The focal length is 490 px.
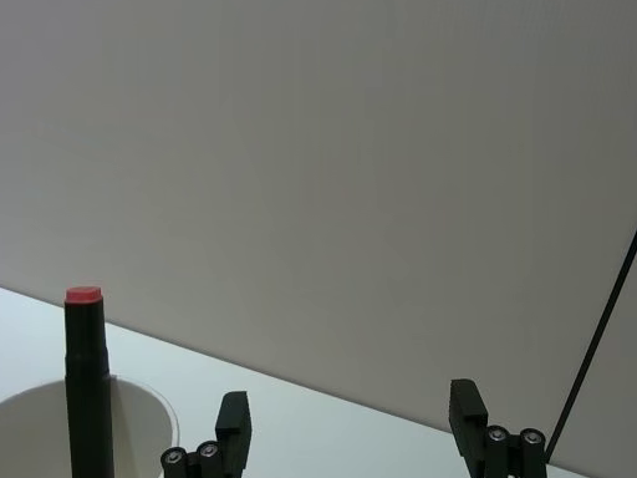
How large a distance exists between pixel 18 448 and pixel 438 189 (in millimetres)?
239

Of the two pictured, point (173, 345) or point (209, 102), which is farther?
point (173, 345)

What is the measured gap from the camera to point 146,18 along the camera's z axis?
30.4 cm

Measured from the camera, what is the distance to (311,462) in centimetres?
32.6

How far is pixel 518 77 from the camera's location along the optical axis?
23.6 centimetres

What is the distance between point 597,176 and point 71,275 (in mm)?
417

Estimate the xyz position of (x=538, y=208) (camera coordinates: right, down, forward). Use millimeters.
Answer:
(117, -16, 257)

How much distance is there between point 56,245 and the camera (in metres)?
0.431

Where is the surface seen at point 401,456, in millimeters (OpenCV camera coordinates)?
(57, 149, 327)

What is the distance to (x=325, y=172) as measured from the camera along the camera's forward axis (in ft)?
0.981

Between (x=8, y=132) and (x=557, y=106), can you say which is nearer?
(x=557, y=106)

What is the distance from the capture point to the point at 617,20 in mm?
211

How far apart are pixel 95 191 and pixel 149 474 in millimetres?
237

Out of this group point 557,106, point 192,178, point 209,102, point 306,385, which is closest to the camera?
point 557,106

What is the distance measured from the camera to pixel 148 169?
13.97 inches

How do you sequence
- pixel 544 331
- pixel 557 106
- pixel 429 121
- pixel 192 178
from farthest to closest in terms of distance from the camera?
pixel 192 178 > pixel 544 331 > pixel 429 121 > pixel 557 106

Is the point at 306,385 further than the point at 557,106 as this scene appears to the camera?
Yes

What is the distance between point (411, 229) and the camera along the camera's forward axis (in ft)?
0.957

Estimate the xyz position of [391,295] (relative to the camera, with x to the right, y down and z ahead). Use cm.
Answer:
(4.7, 3.7, 31.7)

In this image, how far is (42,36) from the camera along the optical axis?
341mm

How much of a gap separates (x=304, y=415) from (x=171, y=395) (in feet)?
0.348

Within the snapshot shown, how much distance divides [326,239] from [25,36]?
0.251 meters
